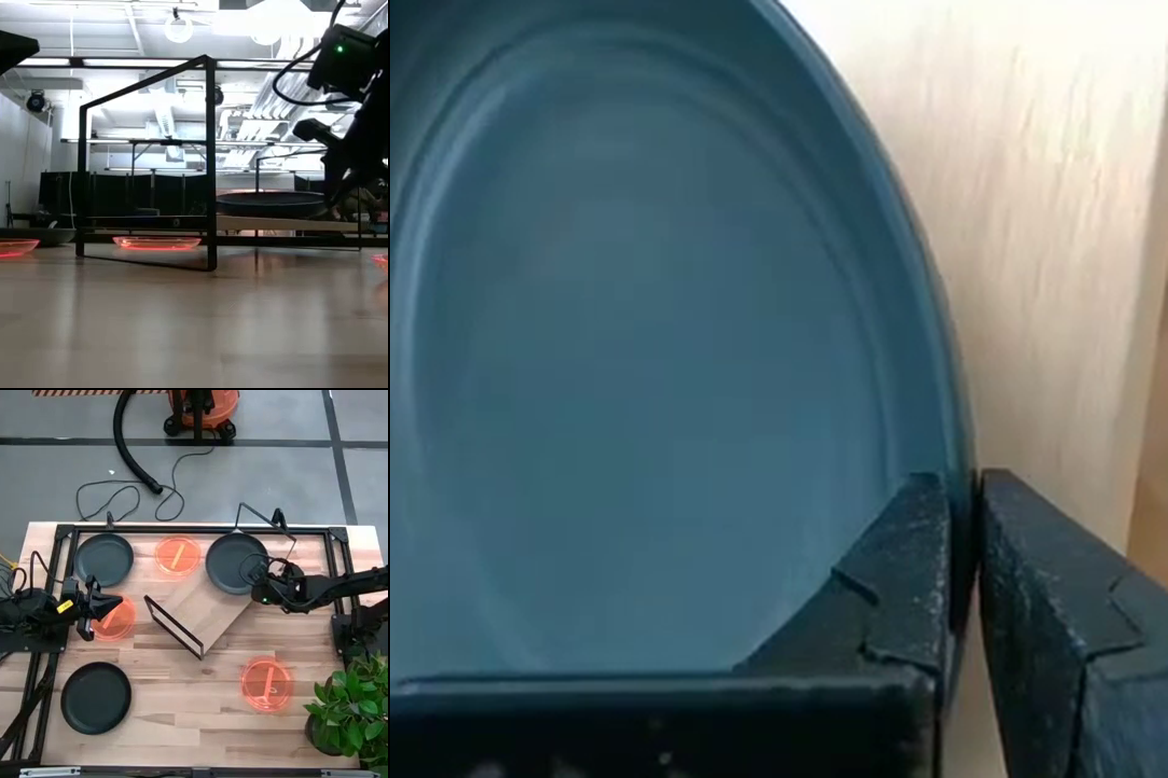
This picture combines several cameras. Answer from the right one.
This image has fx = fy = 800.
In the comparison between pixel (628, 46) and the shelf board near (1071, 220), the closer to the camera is the shelf board near (1071, 220).
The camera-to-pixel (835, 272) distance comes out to 13.1 centimetres.
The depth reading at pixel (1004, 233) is 13.3 centimetres.
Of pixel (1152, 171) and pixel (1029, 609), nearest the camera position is pixel (1029, 609).
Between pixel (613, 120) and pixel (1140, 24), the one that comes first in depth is pixel (1140, 24).
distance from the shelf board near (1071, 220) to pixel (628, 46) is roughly 8.5 centimetres
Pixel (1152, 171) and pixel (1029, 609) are 7.8 centimetres apart.
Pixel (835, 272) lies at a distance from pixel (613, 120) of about 5.8 centimetres.
